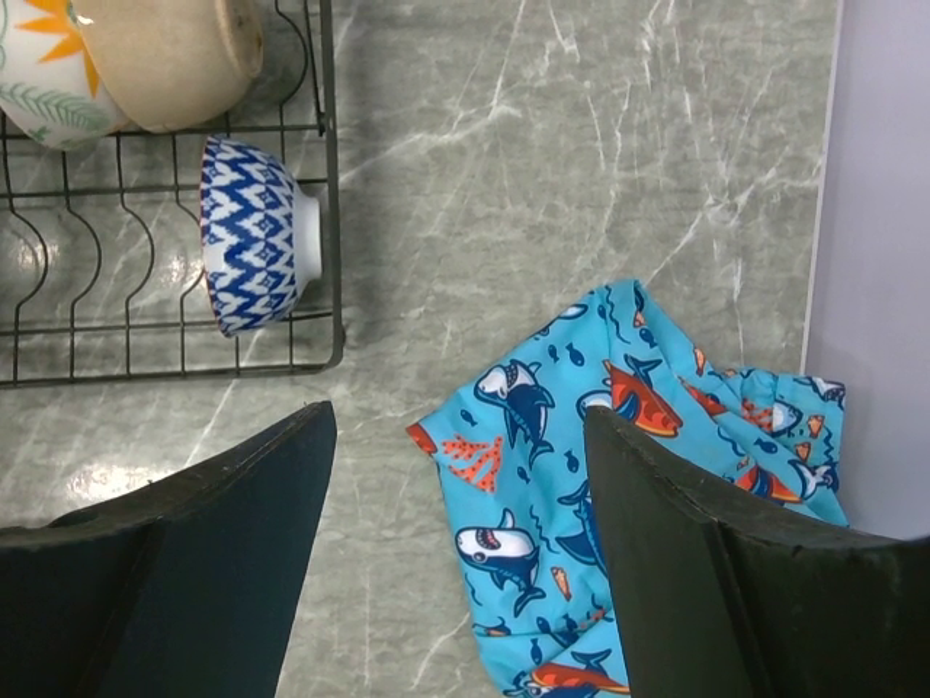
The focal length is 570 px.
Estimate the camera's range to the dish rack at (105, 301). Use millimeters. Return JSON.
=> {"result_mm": 391}
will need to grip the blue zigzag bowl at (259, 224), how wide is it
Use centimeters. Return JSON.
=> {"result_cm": 6.4}
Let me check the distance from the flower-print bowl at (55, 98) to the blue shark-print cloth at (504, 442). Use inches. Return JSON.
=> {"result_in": 12.7}
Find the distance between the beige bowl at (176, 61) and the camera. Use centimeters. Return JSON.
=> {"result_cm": 30.6}
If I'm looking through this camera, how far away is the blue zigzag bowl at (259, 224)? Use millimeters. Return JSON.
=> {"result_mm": 295}
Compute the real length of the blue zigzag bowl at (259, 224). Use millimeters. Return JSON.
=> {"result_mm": 98}
